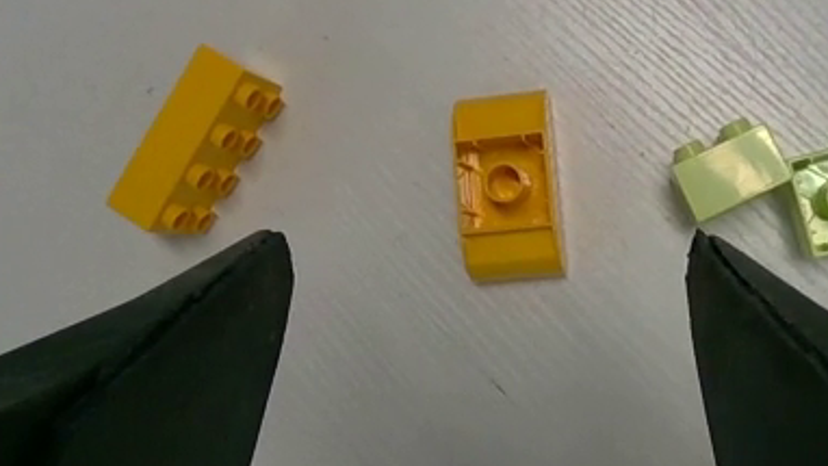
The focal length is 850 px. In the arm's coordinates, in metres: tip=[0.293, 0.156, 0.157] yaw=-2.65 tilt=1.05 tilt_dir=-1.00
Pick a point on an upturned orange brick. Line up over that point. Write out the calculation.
Upturned orange brick: pixel (508, 187)
Spot straight below the gripper: (560, 274)
Offset right in the image ~ -0.016 m
Offset up in the image ~ 0.029 m
Image right, in the arm's axes = (cos(yaw), sin(yaw)) = (cos(-2.65), sin(-2.65)) = (-0.882, -0.472)
Image up, in the arm's axes = (-sin(yaw), cos(yaw)) = (0.472, -0.882)
Move = offset right * image right + offset up * image up = -0.016 * (-0.882, -0.472) + 0.029 * (0.472, -0.882) = (0.028, -0.018) m
Target = tip + move = (0.293, 0.156) + (0.028, -0.018) = (0.321, 0.138) m
Distance to move = sqrt(0.028**2 + (-0.018)**2) = 0.033 m
Lined up before the move (within 0.02 m)? 0.033 >= 0.02, so no
